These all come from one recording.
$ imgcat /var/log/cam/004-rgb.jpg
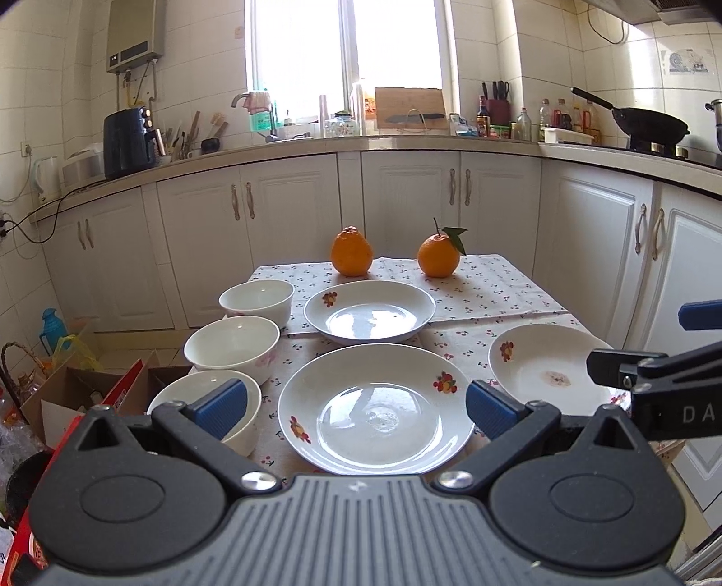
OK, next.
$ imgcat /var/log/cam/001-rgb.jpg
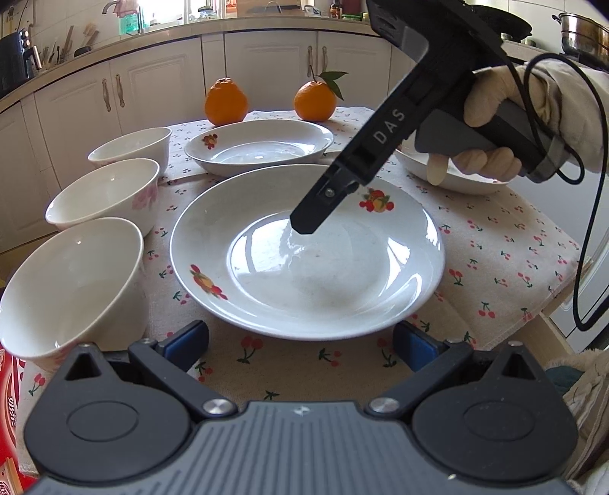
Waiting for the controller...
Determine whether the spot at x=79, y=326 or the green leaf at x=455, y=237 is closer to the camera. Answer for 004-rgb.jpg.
Going with the green leaf at x=455, y=237.
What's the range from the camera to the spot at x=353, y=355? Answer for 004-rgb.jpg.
Estimated at 36.3 cm.
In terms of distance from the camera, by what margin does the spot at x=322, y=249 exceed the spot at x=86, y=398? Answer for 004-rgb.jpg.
Just about 50.8 cm.
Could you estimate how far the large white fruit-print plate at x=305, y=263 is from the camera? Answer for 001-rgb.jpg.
19.2 cm, roughly.
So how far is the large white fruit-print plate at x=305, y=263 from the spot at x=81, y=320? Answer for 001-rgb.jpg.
About 15.9 cm, straight-line.
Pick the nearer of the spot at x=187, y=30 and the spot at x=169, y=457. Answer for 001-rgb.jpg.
The nearer one is the spot at x=169, y=457.
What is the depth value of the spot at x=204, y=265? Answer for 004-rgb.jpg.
Approximately 129.6 cm.
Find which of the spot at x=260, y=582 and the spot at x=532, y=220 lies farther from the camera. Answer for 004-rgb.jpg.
Farther: the spot at x=532, y=220
